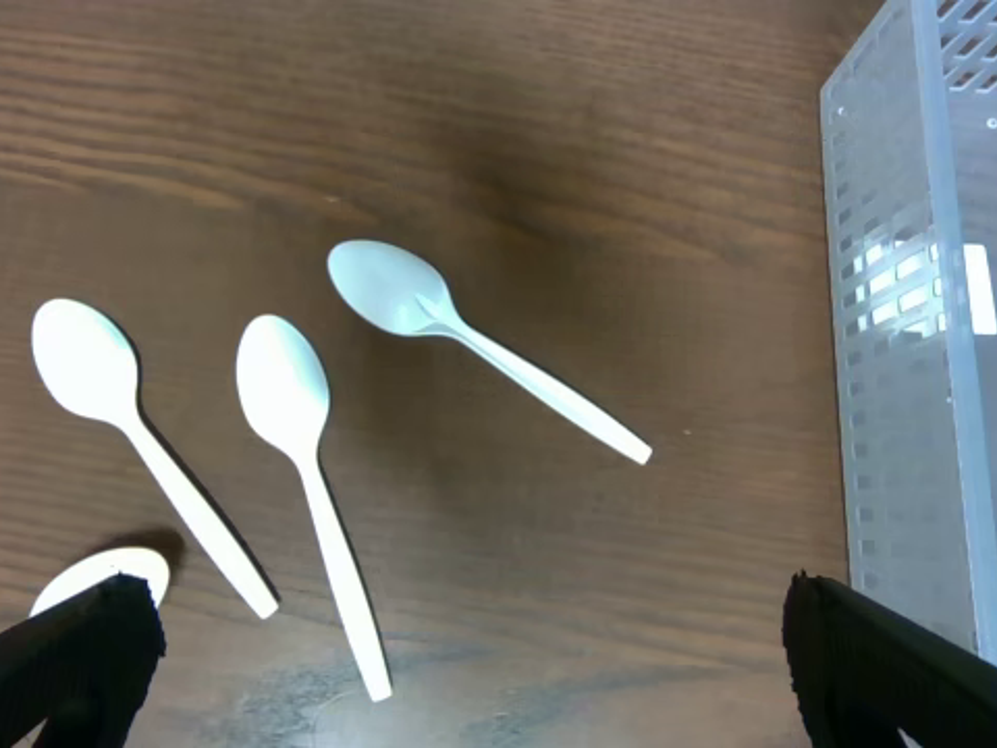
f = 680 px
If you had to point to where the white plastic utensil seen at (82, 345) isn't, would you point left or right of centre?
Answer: Right
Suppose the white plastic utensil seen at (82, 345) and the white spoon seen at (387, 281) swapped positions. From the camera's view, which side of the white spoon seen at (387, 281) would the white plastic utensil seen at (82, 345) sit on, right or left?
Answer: Right
